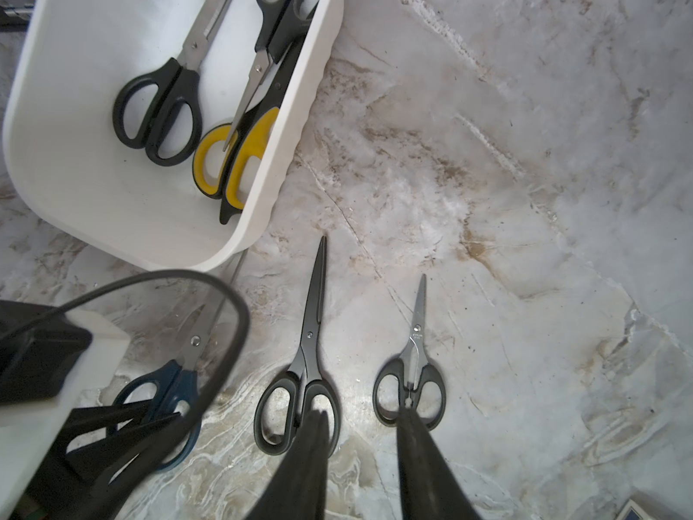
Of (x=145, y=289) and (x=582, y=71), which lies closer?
(x=582, y=71)

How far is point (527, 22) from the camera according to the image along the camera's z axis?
0.696 feet

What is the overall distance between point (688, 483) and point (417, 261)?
27.5 centimetres

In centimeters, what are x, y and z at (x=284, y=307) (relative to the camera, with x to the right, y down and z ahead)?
(-5.1, 3.7, 25.0)

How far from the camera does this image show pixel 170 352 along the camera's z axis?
26.6 cm

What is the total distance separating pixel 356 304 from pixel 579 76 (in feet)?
0.78

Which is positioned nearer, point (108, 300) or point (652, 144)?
point (652, 144)

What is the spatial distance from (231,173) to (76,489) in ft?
0.62

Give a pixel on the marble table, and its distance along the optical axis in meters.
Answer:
[540,180], 0.218 meters

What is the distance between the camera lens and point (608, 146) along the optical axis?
21.1 centimetres

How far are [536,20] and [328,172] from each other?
19.0 centimetres

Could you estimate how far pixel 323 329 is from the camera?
0.25 meters

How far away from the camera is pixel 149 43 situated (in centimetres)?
25.0

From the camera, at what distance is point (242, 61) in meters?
0.24

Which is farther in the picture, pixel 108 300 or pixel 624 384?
pixel 108 300

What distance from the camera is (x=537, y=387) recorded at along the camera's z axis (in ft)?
0.75

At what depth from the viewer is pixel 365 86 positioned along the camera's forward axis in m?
0.23

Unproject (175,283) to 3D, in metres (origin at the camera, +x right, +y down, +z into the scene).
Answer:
(-0.147, 0.019, 0.262)

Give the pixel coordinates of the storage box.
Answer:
[99,189]
